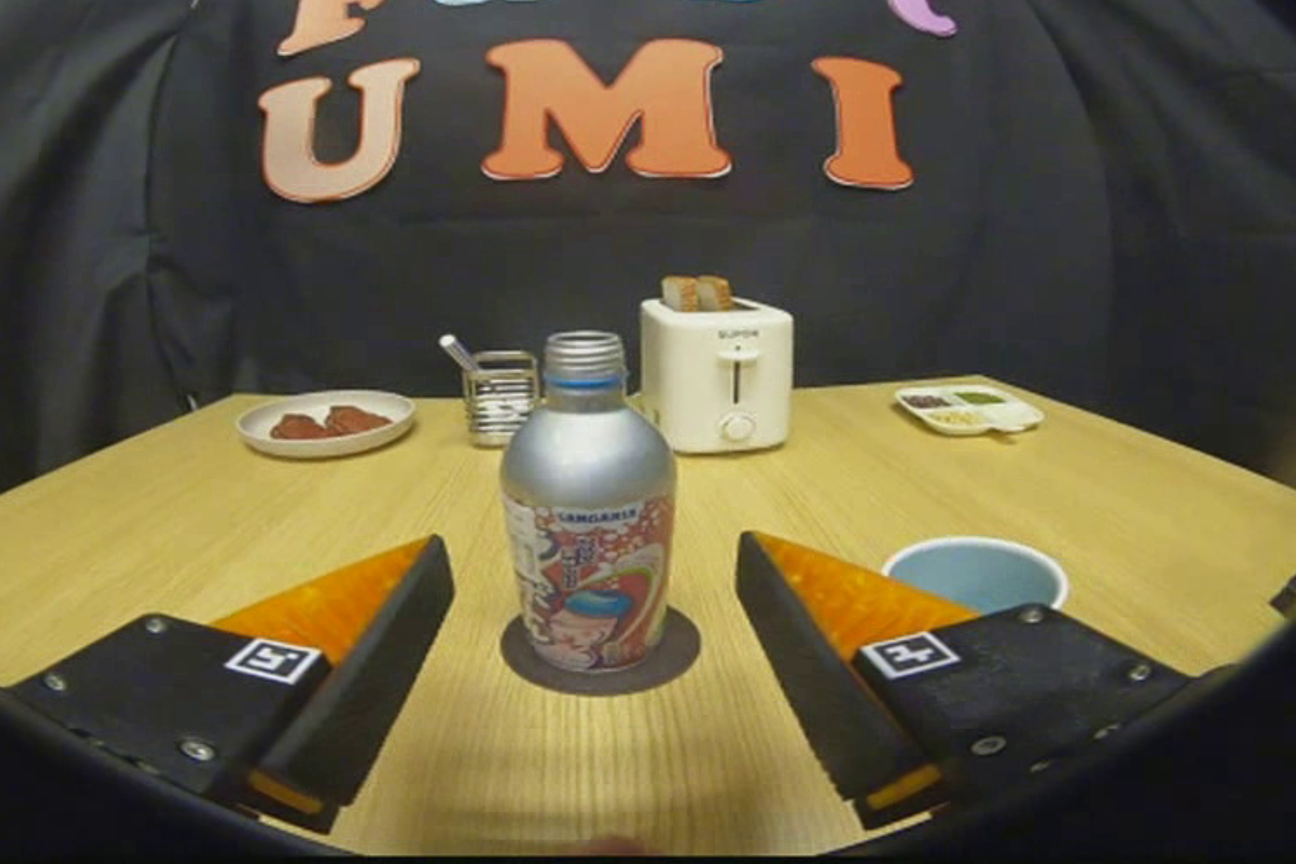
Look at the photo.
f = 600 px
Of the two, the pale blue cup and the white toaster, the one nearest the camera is the pale blue cup.
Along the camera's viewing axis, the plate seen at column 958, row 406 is 49.9 cm out.
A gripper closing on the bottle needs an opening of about 5.3 cm.
